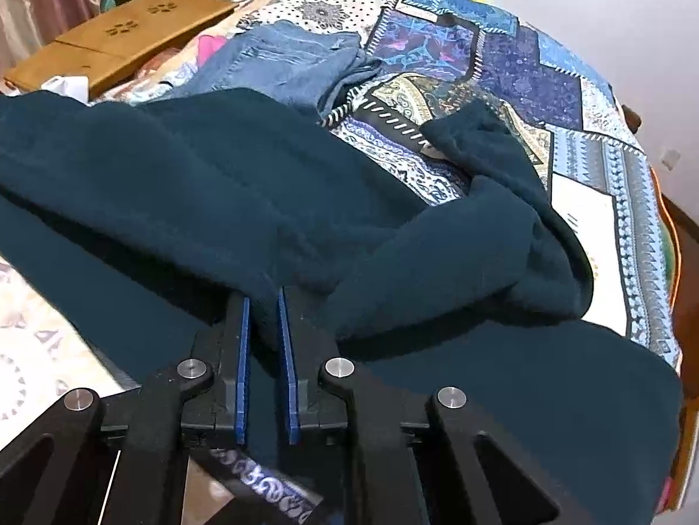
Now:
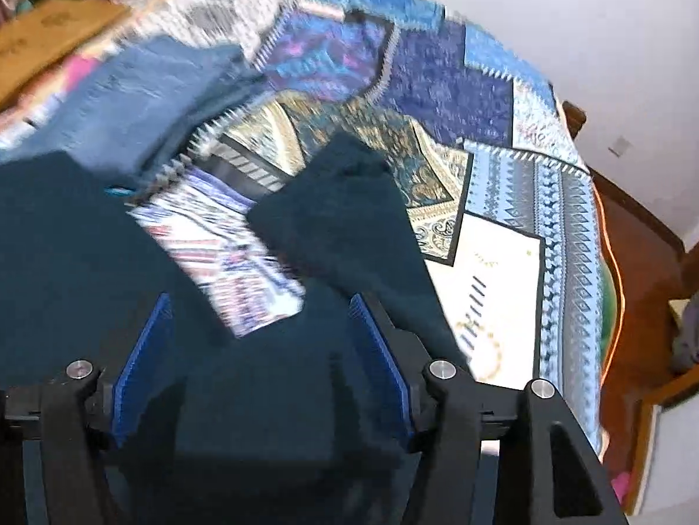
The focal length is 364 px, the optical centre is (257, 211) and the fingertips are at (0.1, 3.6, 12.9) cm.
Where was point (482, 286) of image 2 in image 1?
[575, 220]
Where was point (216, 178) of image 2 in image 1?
[368, 125]
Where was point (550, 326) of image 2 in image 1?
[627, 257]
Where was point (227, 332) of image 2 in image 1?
[422, 202]
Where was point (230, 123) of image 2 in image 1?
[371, 87]
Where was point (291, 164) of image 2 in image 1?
[424, 121]
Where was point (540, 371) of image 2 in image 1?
[626, 285]
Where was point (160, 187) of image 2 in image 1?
[332, 125]
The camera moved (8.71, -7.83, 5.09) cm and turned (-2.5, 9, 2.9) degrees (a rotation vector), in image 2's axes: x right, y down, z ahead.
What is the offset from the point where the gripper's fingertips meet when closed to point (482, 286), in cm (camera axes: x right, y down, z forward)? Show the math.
Match in image 1: (575, 220)
Lens distortion: too large to triangulate
Estimated depth ≈ 25.1 cm
Right of the camera ≈ 18.4 cm
Down from the camera ≈ 6.1 cm
From the fingertips = (right, down, depth) - fingertips = (18.4, 6.1, 25.1) - (0.1, 3.6, 12.9) = (18.3, 2.5, 12.2) cm
If I closed now, would that point be between the fingertips? no
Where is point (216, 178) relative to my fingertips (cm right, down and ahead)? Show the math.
Match in image 1: (368, 125)
Lens distortion: too large to triangulate
Estimated depth ≈ 30.7 cm
Right of the camera = (x - centre x) × depth / focal length = (216 - 257) × 30.7 / 364 = -3.5 cm
Down from the camera = (y - centre y) × depth / focal length = (178 - 211) × 30.7 / 364 = -2.8 cm
From the fingertips = (right, down, depth) - fingertips = (-3.5, -2.8, 30.7) - (0.1, 3.6, 12.9) = (-3.6, -6.4, 17.8) cm
If I closed now, would that point be between the fingertips? no
